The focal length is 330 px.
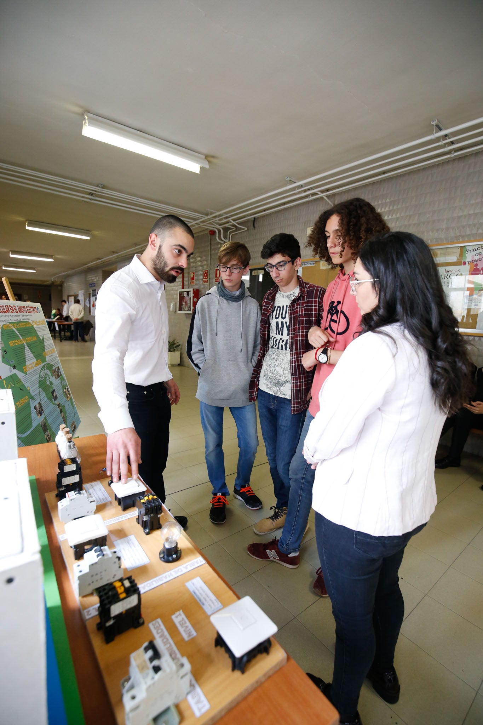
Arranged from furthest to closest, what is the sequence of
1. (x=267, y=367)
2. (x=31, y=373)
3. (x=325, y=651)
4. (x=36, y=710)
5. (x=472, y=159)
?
(x=472, y=159), (x=31, y=373), (x=267, y=367), (x=325, y=651), (x=36, y=710)

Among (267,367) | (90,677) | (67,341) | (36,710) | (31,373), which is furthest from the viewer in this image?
(67,341)

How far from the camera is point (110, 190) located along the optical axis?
539 cm

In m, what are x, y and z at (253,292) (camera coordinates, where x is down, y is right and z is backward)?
(-1.31, 0.22, -6.25)

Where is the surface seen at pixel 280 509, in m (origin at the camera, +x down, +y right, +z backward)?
(0.95, 0.25, -2.14)

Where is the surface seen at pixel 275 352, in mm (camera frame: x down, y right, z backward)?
(-57, 200, -1931)

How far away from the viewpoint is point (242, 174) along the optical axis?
4.51 metres

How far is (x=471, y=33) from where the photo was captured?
83.7 inches

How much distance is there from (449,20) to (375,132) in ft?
4.31

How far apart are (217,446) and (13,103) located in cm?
380

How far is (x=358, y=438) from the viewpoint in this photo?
2.81 ft

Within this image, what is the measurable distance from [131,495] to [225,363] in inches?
44.7

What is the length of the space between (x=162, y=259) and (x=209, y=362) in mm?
764

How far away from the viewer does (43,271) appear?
15.7m

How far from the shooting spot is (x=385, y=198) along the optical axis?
4133mm

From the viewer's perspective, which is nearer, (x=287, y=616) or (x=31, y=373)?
(x=287, y=616)

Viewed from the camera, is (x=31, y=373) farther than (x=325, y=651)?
Yes

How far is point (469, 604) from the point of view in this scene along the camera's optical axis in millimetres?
1690

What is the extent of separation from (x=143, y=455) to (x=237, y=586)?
2.71 ft

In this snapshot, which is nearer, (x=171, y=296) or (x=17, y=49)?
(x=17, y=49)

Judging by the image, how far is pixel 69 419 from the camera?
3.07 m

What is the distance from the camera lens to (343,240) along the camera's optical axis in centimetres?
146

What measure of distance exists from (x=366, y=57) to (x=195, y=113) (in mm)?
1536
